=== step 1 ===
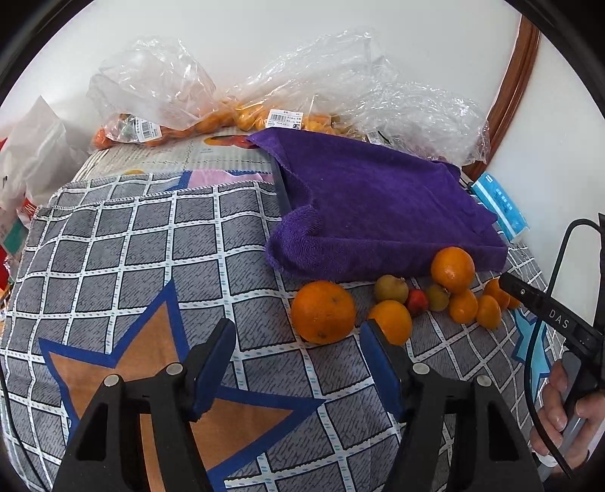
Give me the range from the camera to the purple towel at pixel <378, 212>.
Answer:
24.8 cm.
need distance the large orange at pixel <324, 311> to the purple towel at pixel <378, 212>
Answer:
16.3 cm.
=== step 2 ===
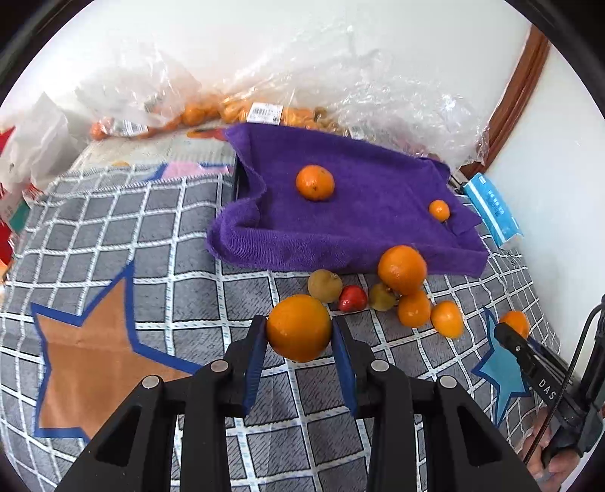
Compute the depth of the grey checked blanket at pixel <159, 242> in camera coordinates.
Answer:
17.9 cm.
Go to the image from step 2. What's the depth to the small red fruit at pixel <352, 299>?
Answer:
17.7 cm.
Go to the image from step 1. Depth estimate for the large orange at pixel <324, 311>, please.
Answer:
13.2 cm.
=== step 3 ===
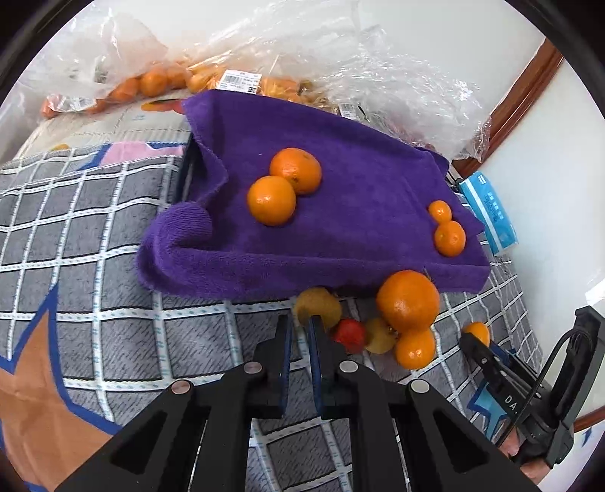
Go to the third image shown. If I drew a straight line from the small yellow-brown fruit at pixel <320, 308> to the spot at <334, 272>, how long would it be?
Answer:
2.1 cm.
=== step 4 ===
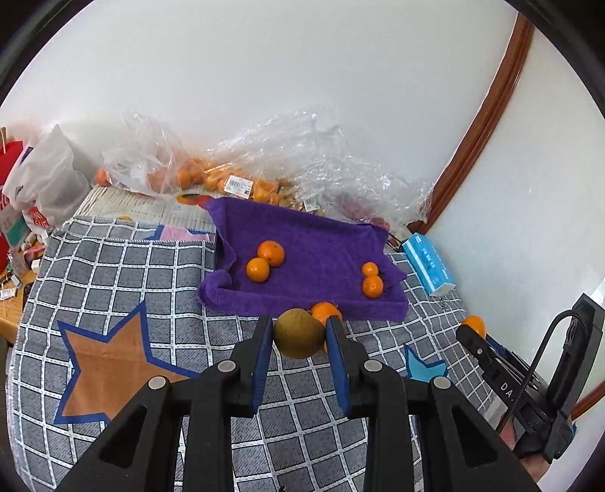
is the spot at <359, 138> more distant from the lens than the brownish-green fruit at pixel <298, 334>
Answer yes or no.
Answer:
Yes.
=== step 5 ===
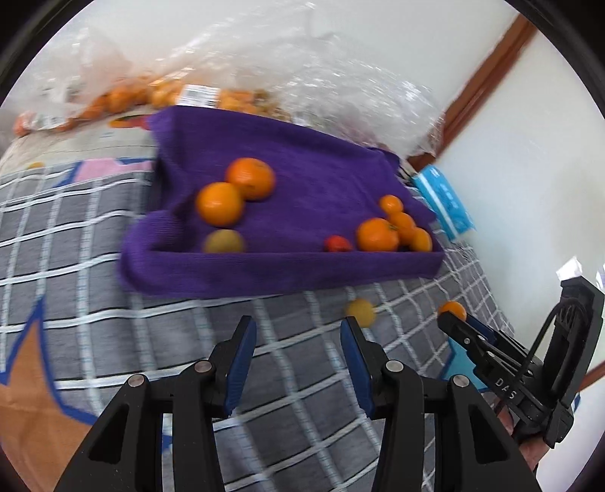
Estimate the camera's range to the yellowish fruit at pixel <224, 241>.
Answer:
14.0 cm.
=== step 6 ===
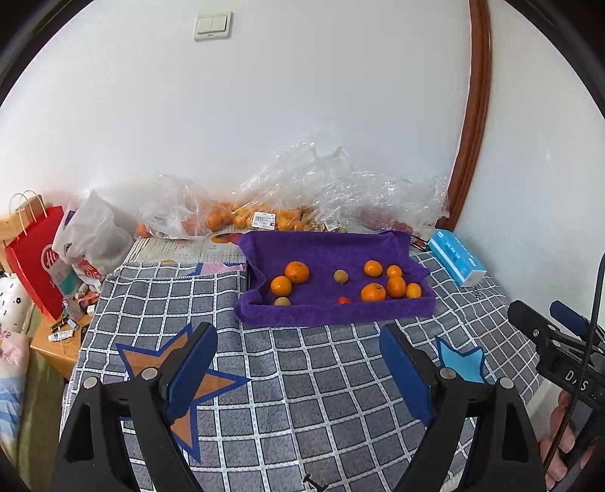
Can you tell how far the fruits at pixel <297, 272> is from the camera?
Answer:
39.1 cm.
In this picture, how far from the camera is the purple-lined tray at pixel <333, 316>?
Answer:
33.8 cm.
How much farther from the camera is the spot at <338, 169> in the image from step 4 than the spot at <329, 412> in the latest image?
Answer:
22.8 cm.
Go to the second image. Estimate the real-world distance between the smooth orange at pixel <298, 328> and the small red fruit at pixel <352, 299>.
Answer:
8.4 cm.
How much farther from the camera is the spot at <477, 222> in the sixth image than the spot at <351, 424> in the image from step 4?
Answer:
37.3 cm.
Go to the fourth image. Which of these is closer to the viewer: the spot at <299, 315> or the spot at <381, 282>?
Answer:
The spot at <299, 315>.
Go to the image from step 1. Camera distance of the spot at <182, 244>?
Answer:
16.9 cm.
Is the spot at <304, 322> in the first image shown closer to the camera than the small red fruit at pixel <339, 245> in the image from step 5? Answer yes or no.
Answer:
Yes.
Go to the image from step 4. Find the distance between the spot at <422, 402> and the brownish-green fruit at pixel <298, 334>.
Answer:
6.7 cm.
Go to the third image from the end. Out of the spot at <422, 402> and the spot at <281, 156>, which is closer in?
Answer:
The spot at <422, 402>.
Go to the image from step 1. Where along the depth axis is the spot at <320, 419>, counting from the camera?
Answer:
11.3 cm.
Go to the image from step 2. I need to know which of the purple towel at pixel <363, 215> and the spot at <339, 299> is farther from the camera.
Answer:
The purple towel at pixel <363, 215>.
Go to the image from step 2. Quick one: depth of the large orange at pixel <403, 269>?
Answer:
16.9 cm.
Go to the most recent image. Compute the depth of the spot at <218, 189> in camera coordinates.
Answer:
56.6 cm.
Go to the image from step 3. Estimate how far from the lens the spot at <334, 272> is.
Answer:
12.8 cm.
